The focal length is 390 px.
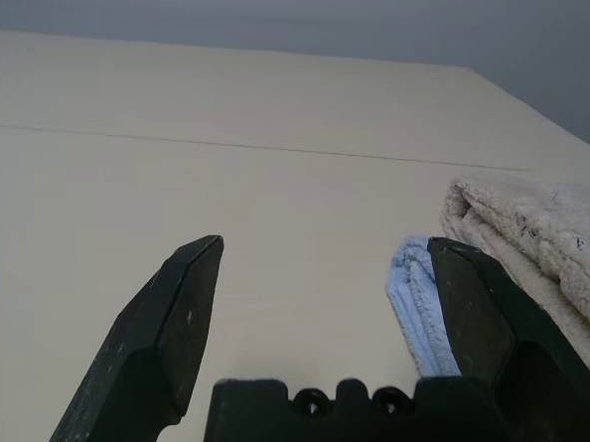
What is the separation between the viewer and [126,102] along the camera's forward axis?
49.6cm

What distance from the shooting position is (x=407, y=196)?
34.6cm

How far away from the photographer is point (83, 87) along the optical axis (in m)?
0.541

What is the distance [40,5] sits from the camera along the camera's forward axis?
76.3cm

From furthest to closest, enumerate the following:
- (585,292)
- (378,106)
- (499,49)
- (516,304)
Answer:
(499,49) > (378,106) > (585,292) > (516,304)

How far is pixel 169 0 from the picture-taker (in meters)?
0.765

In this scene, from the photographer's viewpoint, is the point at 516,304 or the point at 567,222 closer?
the point at 516,304

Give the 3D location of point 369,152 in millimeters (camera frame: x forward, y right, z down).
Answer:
(426, 81, -74)

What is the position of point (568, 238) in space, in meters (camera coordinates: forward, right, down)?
(0.145, 0.099, 0.006)

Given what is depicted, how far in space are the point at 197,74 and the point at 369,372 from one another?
58.9cm

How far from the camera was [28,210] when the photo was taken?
273 mm

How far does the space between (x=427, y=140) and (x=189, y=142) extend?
27.5cm

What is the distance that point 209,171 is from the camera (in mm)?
353

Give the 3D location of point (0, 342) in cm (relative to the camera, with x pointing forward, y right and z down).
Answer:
(17.7, -13.6, 5.6)

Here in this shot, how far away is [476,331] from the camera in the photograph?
9.4 cm

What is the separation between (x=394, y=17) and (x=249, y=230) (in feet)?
2.334

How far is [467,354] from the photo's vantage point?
0.320ft

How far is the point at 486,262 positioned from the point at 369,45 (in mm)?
827

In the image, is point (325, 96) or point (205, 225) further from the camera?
point (325, 96)

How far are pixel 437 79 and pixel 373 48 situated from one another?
16.1 cm

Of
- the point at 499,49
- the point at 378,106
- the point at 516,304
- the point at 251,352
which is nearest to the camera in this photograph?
the point at 516,304

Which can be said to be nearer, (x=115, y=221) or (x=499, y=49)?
(x=115, y=221)

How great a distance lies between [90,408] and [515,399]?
8.2cm
